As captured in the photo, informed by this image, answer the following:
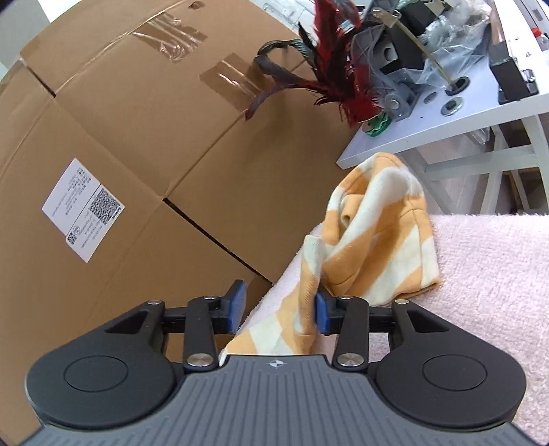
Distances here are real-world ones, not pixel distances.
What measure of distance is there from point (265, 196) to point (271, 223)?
0.101 feet

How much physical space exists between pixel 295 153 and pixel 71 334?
355mm

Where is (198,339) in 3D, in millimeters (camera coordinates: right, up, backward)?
(-23, -33, -65)

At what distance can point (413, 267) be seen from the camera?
0.12 metres

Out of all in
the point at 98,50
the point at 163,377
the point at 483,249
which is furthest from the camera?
the point at 98,50

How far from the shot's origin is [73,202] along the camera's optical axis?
0.701ft

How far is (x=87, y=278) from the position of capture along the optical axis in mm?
220

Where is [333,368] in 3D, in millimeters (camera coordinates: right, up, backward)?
(13, -35, -55)

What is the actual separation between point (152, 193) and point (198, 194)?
5.1 cm

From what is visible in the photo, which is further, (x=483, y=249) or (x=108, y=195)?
(x=108, y=195)

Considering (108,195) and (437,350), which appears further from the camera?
(108,195)

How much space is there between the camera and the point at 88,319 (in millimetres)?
218

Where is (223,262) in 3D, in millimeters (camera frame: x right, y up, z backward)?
(-60, -42, -272)

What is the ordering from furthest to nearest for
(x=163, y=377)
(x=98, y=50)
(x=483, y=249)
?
(x=98, y=50) > (x=483, y=249) > (x=163, y=377)

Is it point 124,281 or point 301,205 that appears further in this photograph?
point 301,205

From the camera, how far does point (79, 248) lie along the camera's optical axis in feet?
0.71

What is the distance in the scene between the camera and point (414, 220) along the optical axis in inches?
5.27

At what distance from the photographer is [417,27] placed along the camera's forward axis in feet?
0.64

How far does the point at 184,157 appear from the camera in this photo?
10.09 inches

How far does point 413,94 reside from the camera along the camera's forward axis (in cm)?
23.2

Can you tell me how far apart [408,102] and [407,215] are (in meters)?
0.17

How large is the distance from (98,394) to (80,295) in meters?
0.26

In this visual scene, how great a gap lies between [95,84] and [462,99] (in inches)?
15.25
